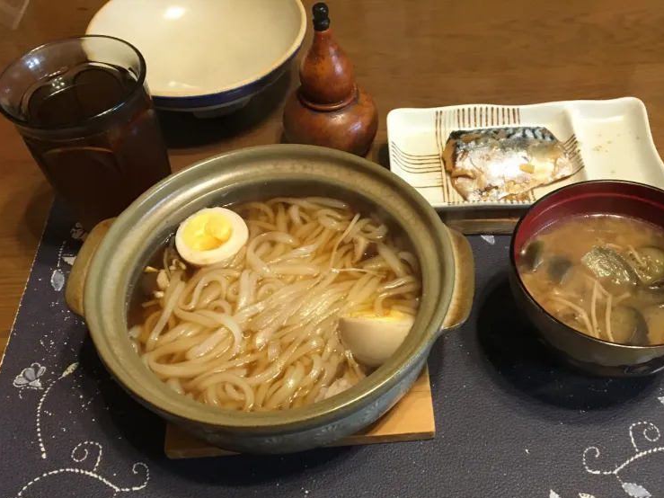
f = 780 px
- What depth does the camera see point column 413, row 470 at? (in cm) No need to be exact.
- 43cm.
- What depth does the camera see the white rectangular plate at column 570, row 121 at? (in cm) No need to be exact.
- 58cm.
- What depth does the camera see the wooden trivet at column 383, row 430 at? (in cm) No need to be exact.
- 43cm.
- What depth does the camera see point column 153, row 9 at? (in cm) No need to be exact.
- 63cm.
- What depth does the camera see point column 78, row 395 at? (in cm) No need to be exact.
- 46cm.
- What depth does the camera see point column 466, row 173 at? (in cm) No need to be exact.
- 55cm.
